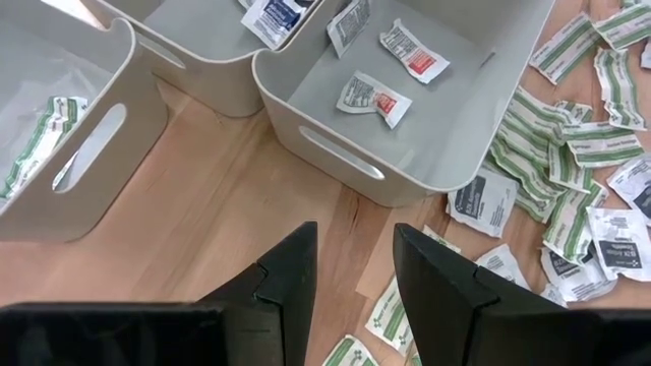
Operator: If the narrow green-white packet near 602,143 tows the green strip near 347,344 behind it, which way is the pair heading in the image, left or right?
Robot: right
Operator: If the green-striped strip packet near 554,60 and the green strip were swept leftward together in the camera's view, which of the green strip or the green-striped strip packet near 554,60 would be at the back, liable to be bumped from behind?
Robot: the green-striped strip packet
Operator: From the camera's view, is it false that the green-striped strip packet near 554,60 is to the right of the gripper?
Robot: no
